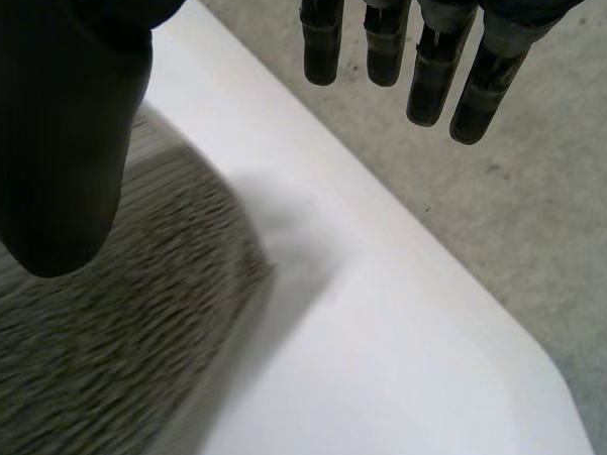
1. What is the distance between the camera and pixel 559,28?
a) 3.1 inches b) 5.4 inches c) 9.2 inches d) 15.7 inches
d
2. Find the depth of pixel 331,152.
a) 8.5 inches b) 17.9 inches
b
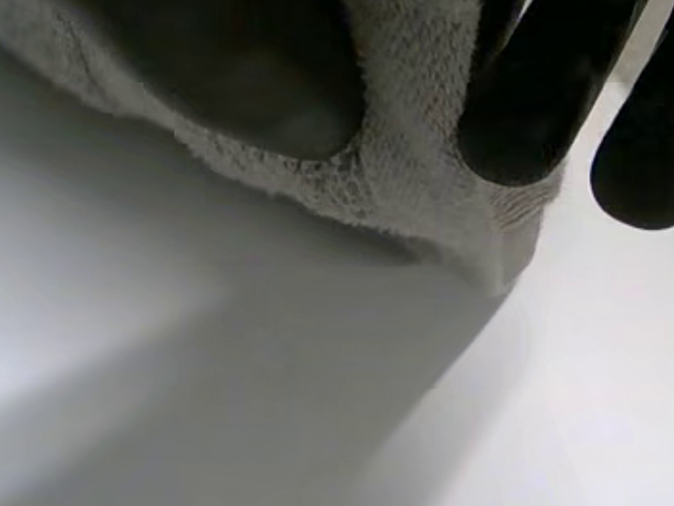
3. What is the distance between the camera and pixel 636,434?
a) 22.9 inches b) 11.9 inches c) 3.2 inches d) 6.2 inches
b
4. Find the depth of pixel 163,393.
a) 8.3 inches b) 18.1 inches
a
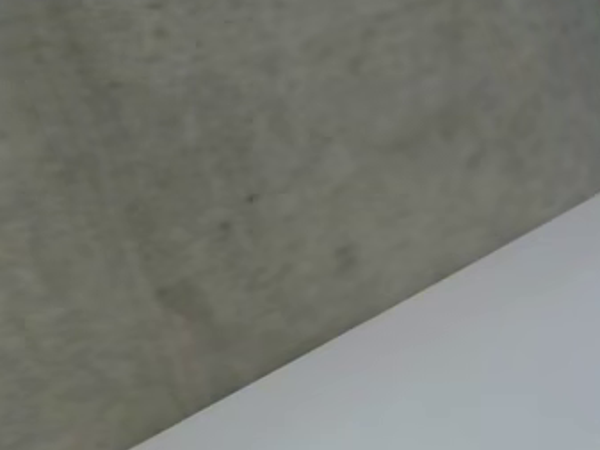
5. What is the distance between the camera and pixel 47,385?
a) 47.2 inches b) 12.5 inches c) 6.4 inches d) 24.3 inches
d
6. Find the depth of pixel 264,214.
a) 4.1 inches b) 7.8 inches c) 14.8 inches d) 28.0 inches
d
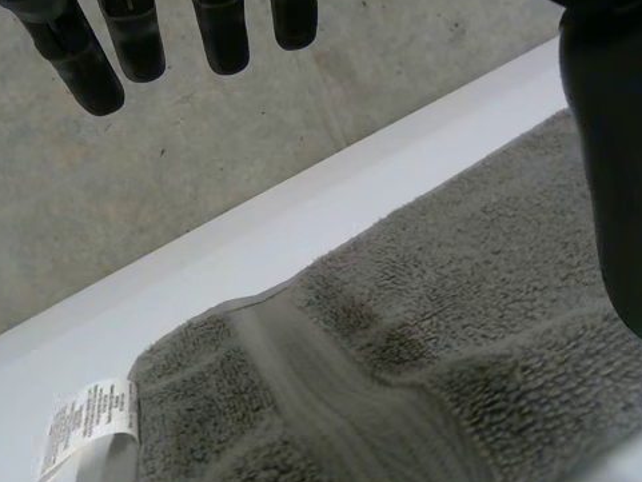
7. What is the distance between the camera and pixel 330,72?
a) 13.3 inches b) 18.7 inches c) 26.2 inches
c
8. Find the depth of pixel 191,251.
a) 34.4 inches b) 21.9 inches c) 54.0 inches
b
